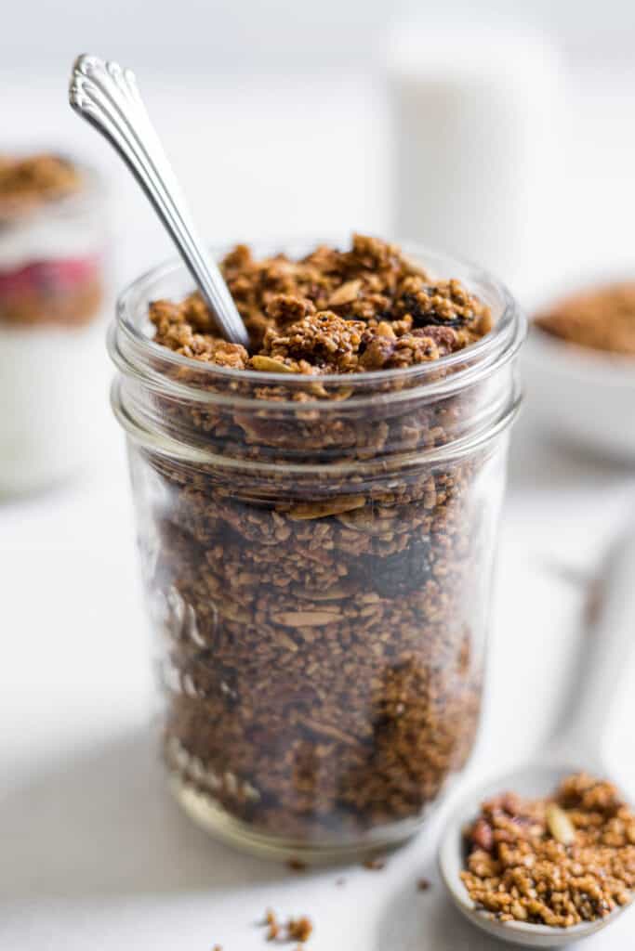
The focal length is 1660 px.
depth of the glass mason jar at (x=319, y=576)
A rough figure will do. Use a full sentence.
From where the picture was taken, the glass mason jar at (x=319, y=576) is about 333 mm away.
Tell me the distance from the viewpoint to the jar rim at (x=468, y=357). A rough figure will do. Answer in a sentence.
The distance between the camera and the jar rim at (x=468, y=357) comes out to 332 mm.
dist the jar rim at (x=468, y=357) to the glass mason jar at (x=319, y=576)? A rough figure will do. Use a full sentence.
The jar rim at (x=468, y=357) and the glass mason jar at (x=319, y=576) sit about 53 mm from each other.
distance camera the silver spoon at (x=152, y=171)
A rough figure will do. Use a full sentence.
In this image, the depth of the silver spoon at (x=152, y=171) is roughly 337 mm.
